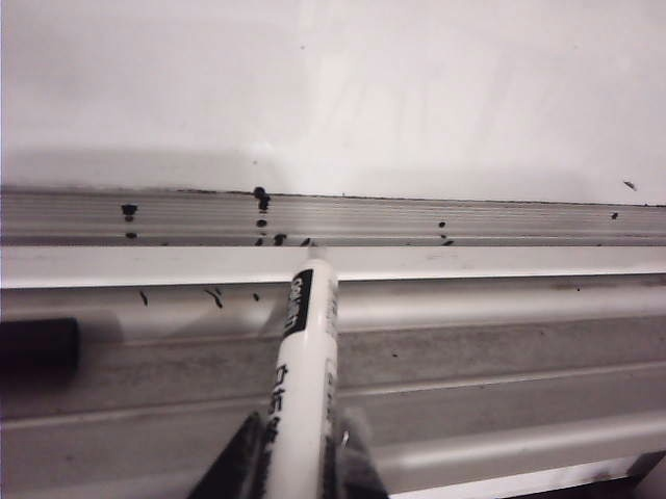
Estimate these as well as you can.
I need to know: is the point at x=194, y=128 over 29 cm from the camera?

no

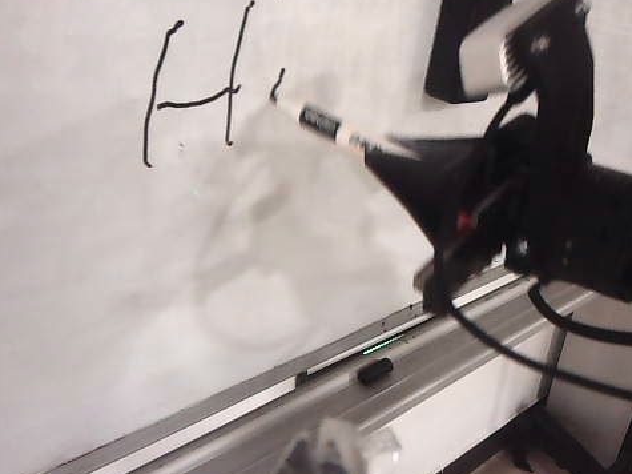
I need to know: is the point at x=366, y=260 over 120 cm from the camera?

no

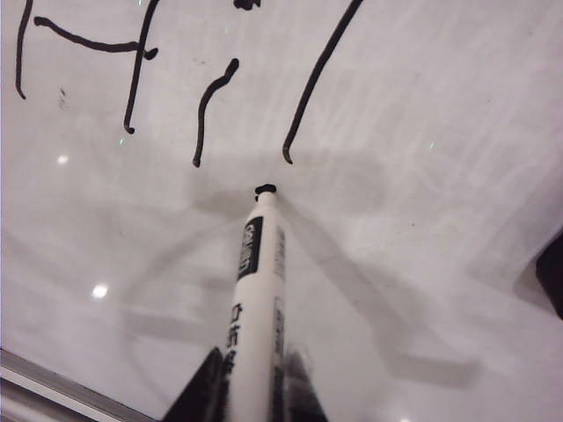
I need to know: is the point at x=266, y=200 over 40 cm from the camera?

no

